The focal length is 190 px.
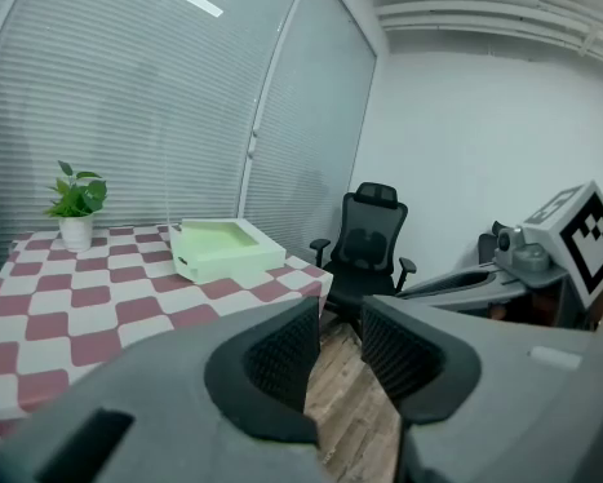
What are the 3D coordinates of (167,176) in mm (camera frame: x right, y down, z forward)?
(-545, -233, 700)

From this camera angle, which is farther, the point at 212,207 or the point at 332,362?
the point at 332,362

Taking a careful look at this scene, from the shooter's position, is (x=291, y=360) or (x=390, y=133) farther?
(x=390, y=133)

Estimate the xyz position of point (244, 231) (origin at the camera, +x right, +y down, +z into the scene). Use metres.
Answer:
(-0.196, -0.030, 0.679)

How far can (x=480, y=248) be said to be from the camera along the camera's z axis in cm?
106.7

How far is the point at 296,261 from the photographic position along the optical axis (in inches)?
25.99

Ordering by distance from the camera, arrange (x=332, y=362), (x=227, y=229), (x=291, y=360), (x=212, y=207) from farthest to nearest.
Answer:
(x=332, y=362), (x=212, y=207), (x=227, y=229), (x=291, y=360)

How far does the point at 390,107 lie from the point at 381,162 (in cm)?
57.5

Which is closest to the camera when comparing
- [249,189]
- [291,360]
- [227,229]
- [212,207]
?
[291,360]

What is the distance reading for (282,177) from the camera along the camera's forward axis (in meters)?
1.128

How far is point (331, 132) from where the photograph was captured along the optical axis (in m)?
1.289

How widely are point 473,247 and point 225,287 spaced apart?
1.792 m

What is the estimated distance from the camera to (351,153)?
1.601 m

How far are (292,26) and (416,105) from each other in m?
1.325

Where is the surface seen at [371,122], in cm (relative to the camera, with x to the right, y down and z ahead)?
(64.9, -115.8, 156.9)

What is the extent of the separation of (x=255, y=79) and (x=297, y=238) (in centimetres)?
104.3

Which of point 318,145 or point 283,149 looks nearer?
point 283,149

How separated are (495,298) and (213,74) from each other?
40.74 inches

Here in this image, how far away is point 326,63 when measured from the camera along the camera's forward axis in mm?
972

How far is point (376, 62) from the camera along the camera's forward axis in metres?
1.318

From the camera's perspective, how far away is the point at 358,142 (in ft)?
5.320

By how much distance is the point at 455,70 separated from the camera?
1.030m

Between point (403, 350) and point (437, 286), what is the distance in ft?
0.415
